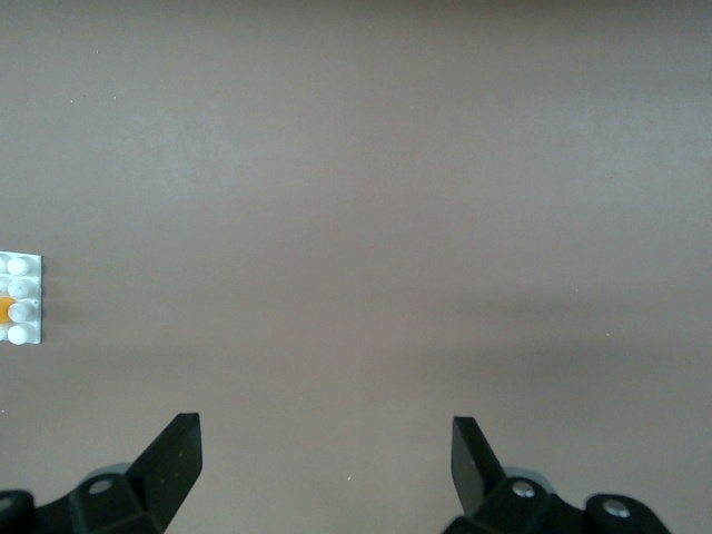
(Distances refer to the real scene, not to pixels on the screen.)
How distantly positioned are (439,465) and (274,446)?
246 millimetres

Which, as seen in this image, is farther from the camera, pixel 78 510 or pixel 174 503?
pixel 174 503

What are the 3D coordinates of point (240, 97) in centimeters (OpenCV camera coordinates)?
(-15.4, -22.4, 55.9)

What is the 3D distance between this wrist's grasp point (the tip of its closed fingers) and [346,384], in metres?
0.464

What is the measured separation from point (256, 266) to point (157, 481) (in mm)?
487

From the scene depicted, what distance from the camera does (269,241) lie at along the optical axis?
58.7 centimetres

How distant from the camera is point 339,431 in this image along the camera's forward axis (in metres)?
0.626

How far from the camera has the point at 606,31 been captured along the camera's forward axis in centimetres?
54.1

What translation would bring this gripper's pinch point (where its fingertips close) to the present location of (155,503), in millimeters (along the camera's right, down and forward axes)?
(-44, 4, -48)

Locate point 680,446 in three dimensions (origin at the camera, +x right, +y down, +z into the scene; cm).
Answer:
(46.9, 26.0, 62.2)

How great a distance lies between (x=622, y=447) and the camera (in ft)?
2.048

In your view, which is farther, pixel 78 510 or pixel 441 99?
pixel 441 99

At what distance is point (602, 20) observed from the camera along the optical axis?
539mm

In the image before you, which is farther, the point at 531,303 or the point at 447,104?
the point at 531,303

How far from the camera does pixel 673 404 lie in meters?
0.613

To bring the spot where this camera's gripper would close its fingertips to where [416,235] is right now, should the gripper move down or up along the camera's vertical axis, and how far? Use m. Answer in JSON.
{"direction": "up", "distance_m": 0.105}

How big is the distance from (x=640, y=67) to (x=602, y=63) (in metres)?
0.049

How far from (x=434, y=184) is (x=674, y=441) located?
0.514m

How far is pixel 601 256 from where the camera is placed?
1.915 ft

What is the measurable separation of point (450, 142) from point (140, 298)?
47.5cm

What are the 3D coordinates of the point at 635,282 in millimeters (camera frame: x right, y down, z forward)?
(381, 18, 588)

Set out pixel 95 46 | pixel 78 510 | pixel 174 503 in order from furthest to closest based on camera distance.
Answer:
pixel 95 46, pixel 174 503, pixel 78 510

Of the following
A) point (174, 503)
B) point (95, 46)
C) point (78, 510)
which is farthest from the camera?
point (95, 46)

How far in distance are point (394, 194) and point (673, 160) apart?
37.1 centimetres

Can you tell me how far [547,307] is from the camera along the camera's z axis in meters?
0.595

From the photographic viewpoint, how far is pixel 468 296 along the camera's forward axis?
59.4 cm

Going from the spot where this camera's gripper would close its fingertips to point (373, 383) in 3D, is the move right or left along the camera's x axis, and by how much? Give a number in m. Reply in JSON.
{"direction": "right", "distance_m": 0.031}
